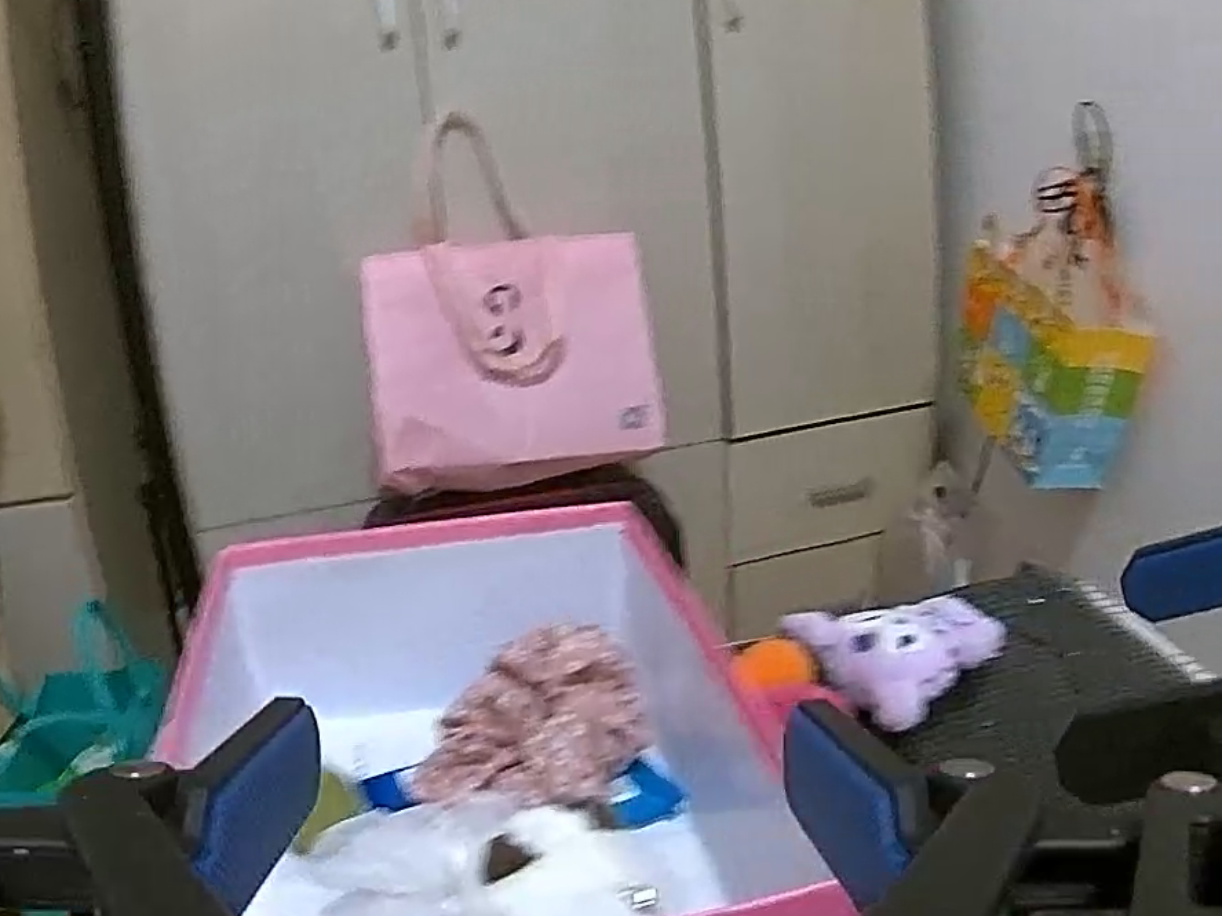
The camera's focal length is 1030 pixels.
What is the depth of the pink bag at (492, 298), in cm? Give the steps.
Physical span ~ 31.0 cm
Edge pixels: (363, 311), (640, 284)
Span in the image = sqrt((640 - 363)**2 + (311 - 284)**2) = 278 px
Depth = focal length * physical span / span in the image = 1030 * 31.0 / 278 = 114.9 cm
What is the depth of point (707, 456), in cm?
135.8
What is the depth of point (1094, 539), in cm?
110.5
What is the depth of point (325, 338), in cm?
117.9
